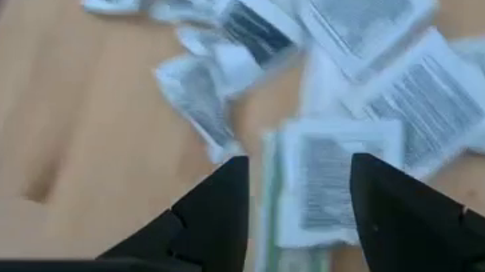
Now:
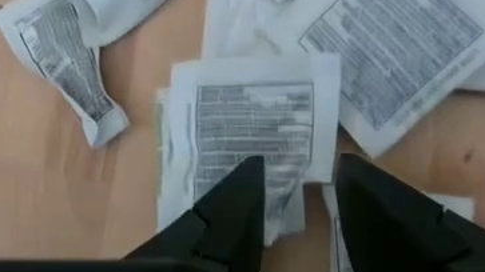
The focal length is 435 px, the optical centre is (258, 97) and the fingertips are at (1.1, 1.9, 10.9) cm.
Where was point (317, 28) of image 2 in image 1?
[377, 101]
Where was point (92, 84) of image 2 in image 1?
[218, 122]
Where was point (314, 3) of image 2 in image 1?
[376, 84]
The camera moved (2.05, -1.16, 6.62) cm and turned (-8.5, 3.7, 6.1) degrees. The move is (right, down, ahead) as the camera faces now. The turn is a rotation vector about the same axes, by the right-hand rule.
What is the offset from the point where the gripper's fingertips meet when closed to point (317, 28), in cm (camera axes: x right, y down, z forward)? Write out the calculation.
Same point in image 1: (377, 101)
Lens distortion: small
With the camera's turn undone = (377, 101) rotated by (8.5, -3.7, -6.1) degrees = (345, 25)
Disparity in x = 345 - 317 = 28 px
Pixels from centre = 345 - 258 = 87 px
Depth = (focal length * move right - pixels from centre * move ahead) / disparity = (435 * 2.05 - 87 * 6.62) / 28 = (891.75 - 575.94) / 28 = 315.81 / 28 = 11.3 cm
Right of the camera = (x - centre x) * depth / focal length = (317 - 258) * 11.3 / 435 = 1.5 cm
Down from the camera = (y - centre y) * depth / focal length = (28 - 97) * 11.3 / 435 = -1.8 cm
Offset = (right, down, depth) - fingertips = (1.5, -1.8, 11.3) - (1.1, 1.9, 10.9) = (0.4, -3.7, 0.4) cm
Is that point where the fingertips would close? no
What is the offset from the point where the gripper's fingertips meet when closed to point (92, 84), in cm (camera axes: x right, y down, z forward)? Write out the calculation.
Same point in image 1: (218, 122)
Lens distortion: small
With the camera's turn undone = (218, 122) rotated by (8.5, -3.7, -6.1) degrees = (189, 63)
Disparity in x = 189 - 92 = 97 px
Pixels from centre = 189 - 258 = -69 px
Depth = (focal length * move right - pixels from centre * move ahead) / disparity = (435 * 2.05 - (-69) * 6.62) / 97 = (891.75 - (-456.78)) / 97 = 1348.53 / 97 = 13.9 cm
Right of the camera = (x - centre x) * depth / focal length = (92 - 258) * 13.9 / 435 = -5.3 cm
Down from the camera = (y - centre y) * depth / focal length = (84 - 97) * 13.9 / 435 = -0.4 cm
Offset = (right, down, depth) - fingertips = (-5.3, -0.4, 13.9) - (1.1, 1.9, 10.9) = (-6.4, -2.3, 3.0) cm
Is that point where the fingertips would close? no
